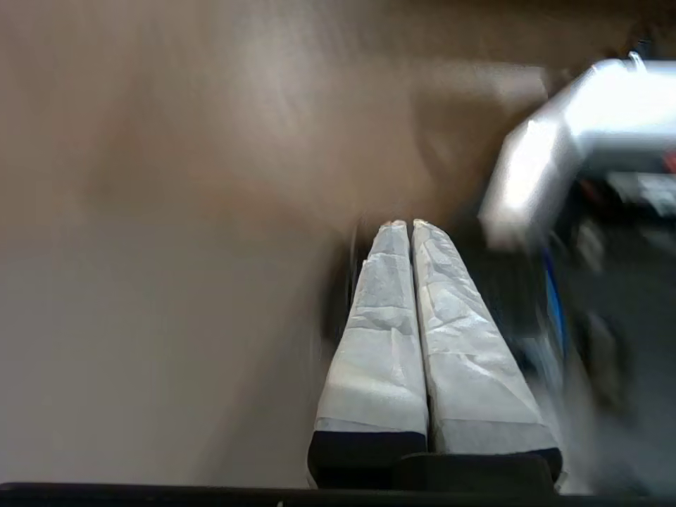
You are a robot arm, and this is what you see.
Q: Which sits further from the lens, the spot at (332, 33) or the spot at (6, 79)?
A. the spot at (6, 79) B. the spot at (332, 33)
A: A
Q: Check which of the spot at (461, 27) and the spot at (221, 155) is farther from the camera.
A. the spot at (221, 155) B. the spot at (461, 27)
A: A
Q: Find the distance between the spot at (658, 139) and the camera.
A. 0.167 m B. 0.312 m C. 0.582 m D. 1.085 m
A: C
